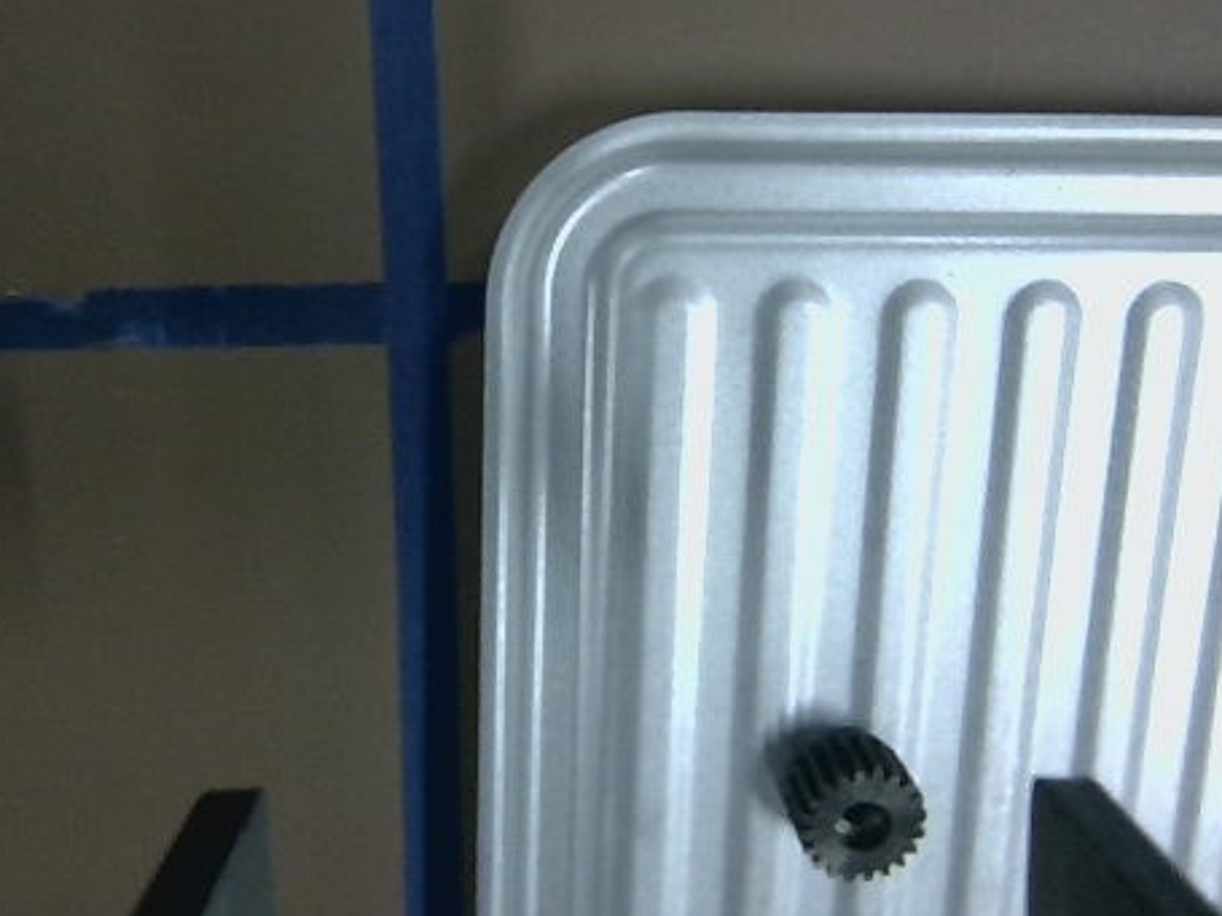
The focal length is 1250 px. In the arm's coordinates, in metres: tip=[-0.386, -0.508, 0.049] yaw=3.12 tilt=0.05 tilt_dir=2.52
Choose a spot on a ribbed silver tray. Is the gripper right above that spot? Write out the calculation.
Ribbed silver tray: pixel (968, 436)
Going straight down, the gripper lands at: (606, 661)
Error right in the image ≈ 0.060 m
Error up in the image ≈ 0.037 m
Image right, in the arm's axes = (cos(yaw), sin(yaw)) = (cos(3.12), sin(3.12)) = (-1.000, 0.022)
Image up, in the arm's axes = (-sin(yaw), cos(yaw)) = (-0.022, -1.000)
Move = error right · image right + error up · image up = 0.060 · (-1.000, 0.022) + 0.037 · (-0.022, -1.000) = (-0.061, -0.036) m
Goal = tip + move = (-0.386, -0.508) + (-0.061, -0.036) = (-0.447, -0.544) m
Distance to move = √((-0.061)² + (-0.036)²) = 0.071 m
Lined up (within 0.02 m)? 0.071 ≥ 0.02, so no
